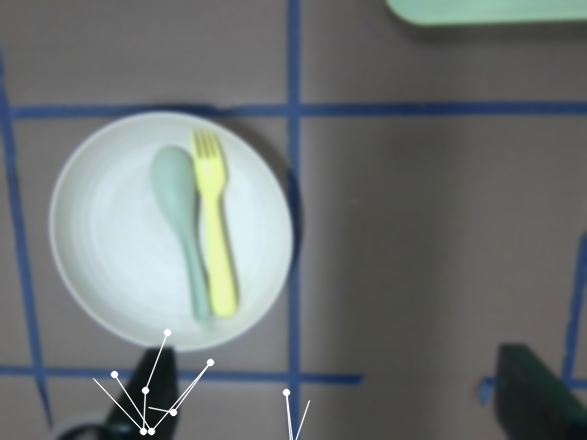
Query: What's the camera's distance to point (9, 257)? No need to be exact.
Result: Its depth is about 0.47 m.
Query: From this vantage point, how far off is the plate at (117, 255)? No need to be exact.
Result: Approximately 0.46 m.
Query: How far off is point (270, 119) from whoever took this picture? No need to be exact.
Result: Roughly 0.43 m from the viewpoint.
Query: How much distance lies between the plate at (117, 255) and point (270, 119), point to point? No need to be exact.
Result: I get 0.18 m.
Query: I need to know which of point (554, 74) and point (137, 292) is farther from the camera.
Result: Point (137, 292), it's more distant.
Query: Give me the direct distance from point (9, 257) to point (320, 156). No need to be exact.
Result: I get 0.29 m.
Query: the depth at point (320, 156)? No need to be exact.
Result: About 0.43 m from the camera.
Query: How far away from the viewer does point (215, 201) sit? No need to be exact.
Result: Approximately 0.43 m.
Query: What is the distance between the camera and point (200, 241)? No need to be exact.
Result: 0.45 m or so.
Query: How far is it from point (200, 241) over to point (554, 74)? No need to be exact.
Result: Just about 0.31 m.
